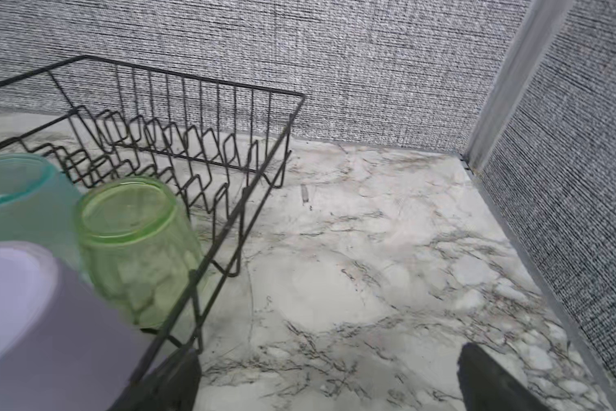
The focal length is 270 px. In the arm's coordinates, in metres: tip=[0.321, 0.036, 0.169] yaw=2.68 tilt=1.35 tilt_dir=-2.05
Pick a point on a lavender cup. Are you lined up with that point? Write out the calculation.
Lavender cup: pixel (11, 309)
Spot straight below the gripper: below the image
Gap right in the image ≈ -0.112 m
Gap up in the image ≈ 0.014 m
Image right, in the arm's axes = (cos(yaw), sin(yaw)) = (cos(2.68), sin(2.68)) = (-0.895, 0.445)
Image up, in the arm's axes = (-sin(yaw), cos(yaw)) = (-0.445, -0.895)
Move = gap right · image right + gap up · image up = -0.112 · (-0.895, 0.445) + 0.014 · (-0.445, -0.895) = (0.094, -0.062) m
Target = tip + move = (0.321, 0.036) + (0.094, -0.062) = (0.415, -0.026) m
Length of the move = √(0.094² + (-0.062)²) = 0.113 m
Lined up (within 0.02 m)? 0.113 ≥ 0.02, so no
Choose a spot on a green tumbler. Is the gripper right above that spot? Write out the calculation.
Green tumbler: pixel (134, 241)
Spot straight below the gripper: below the image
Gap right in the image ≈ -0.117 m
Gap up in the image ≈ 0.081 m
Image right, in the arm's axes = (cos(yaw), sin(yaw)) = (cos(2.68), sin(2.68)) = (-0.895, 0.445)
Image up, in the arm's axes = (-sin(yaw), cos(yaw)) = (-0.445, -0.895)
Move = gap right · image right + gap up · image up = -0.117 · (-0.895, 0.445) + 0.081 · (-0.445, -0.895) = (0.069, -0.125) m
Target = tip + move = (0.321, 0.036) + (0.069, -0.125) = (0.390, -0.089) m
Length of the move = √(0.069² + (-0.125)²) = 0.143 m
Lined up (within 0.02 m)? 0.143 ≥ 0.02, so no
